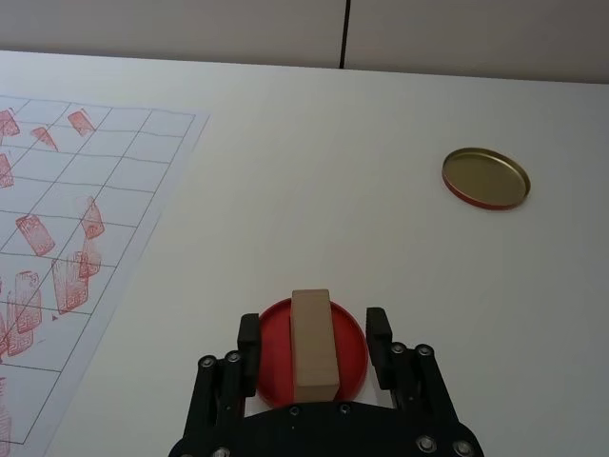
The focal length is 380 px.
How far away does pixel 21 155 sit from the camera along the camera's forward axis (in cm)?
30.5

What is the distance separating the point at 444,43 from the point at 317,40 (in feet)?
0.439

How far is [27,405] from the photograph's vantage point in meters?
0.202

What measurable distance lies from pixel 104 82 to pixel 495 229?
0.381 m

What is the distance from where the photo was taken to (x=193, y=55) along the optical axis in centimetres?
40.8

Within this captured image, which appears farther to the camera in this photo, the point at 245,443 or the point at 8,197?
the point at 8,197

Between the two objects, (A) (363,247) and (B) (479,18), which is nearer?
(A) (363,247)

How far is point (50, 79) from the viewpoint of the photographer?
366 millimetres

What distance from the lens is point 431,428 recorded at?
10.4cm

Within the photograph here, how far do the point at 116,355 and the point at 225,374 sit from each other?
0.372ft

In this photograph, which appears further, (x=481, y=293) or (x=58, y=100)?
(x=58, y=100)

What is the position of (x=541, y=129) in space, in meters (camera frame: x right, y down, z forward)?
(0.220, -0.093, 0.346)

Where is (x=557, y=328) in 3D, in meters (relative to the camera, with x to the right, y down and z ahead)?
(0.163, 0.065, 0.241)

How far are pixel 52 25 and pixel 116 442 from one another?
0.418 meters

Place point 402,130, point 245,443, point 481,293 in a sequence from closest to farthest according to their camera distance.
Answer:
point 245,443
point 481,293
point 402,130

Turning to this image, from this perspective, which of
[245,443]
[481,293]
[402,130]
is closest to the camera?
[245,443]

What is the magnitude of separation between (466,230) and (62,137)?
0.341 meters

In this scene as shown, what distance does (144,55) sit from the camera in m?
0.410

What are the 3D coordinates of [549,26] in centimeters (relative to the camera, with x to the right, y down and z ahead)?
(24.6, -20.5, 37.5)

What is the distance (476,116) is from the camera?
1.157 ft

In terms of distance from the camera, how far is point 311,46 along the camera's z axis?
1.298 feet

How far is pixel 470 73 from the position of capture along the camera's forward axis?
1.348ft

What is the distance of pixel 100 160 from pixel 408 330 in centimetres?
27.2
